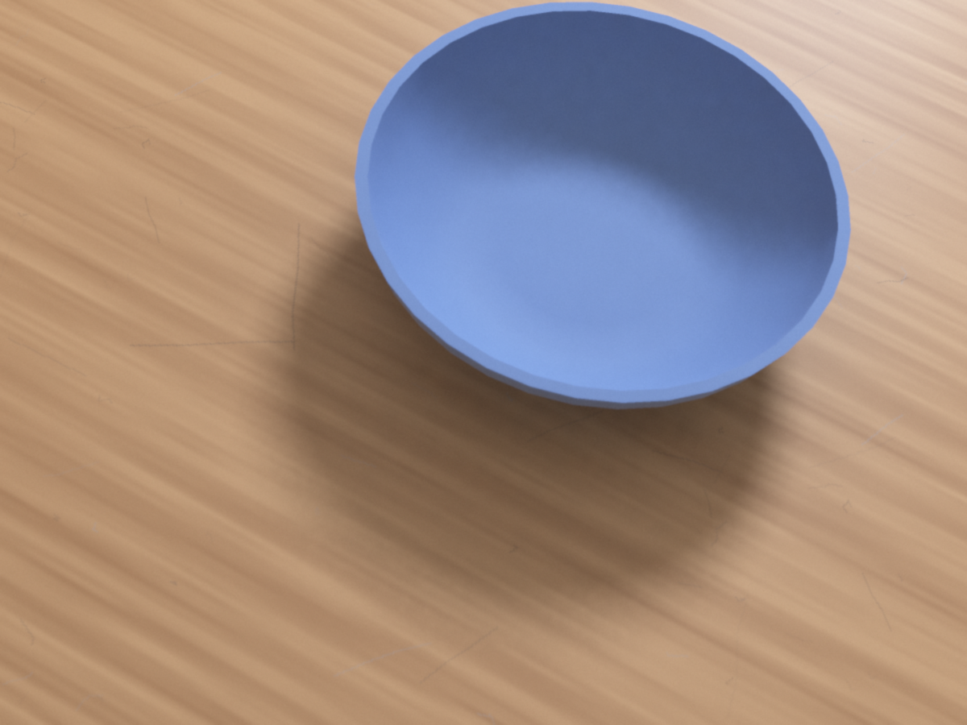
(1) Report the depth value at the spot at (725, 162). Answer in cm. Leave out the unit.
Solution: 41
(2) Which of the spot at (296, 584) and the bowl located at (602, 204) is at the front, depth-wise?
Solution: spot at (296, 584)
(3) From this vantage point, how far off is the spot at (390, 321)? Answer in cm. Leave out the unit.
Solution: 39
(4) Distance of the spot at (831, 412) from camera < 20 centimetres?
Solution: no
